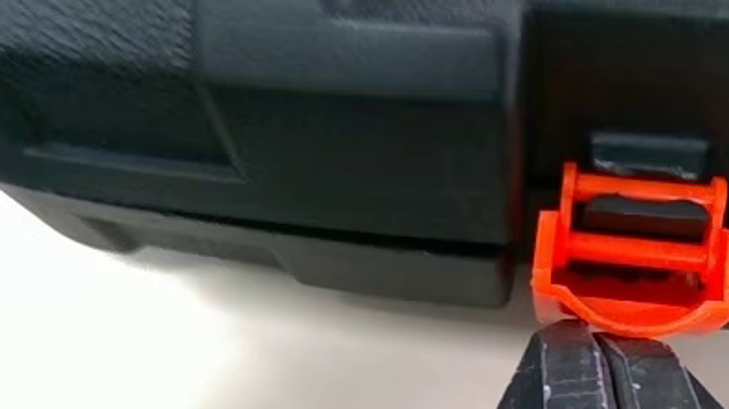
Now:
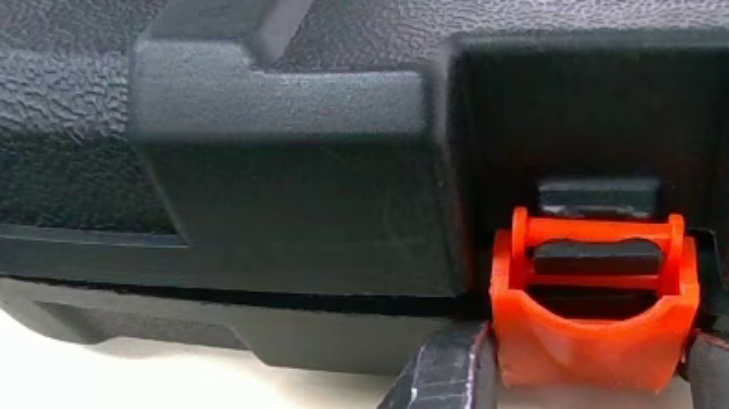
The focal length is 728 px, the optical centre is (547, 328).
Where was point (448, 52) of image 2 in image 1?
[521, 9]
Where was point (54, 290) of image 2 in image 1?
[97, 207]
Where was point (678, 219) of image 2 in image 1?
[723, 182]
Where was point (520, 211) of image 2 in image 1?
[571, 167]
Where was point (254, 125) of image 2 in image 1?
[323, 75]
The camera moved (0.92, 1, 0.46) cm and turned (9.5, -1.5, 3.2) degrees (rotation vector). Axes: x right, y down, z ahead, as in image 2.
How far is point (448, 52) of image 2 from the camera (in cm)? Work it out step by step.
In image 1: (521, 9)
Lens distortion: small
With the camera's turn undone = (521, 9) rotated by (-9.5, 1.5, -3.2) degrees = (527, 146)
Parallax in y = 146 - 52 = 94 px
Pixels from centre = 146 - 328 = -182 px
Depth = (focal length * move down - pixels from centre * move ahead) / parallax = (728 * 1 - (-182) * 0.46) / 94 = (728 - (-83.72)) / 94 = 811.72 / 94 = 8.6 cm
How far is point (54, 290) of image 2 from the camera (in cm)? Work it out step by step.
In image 1: (97, 207)
Lens distortion: too large to triangulate
Depth by eye: about 11.6 cm
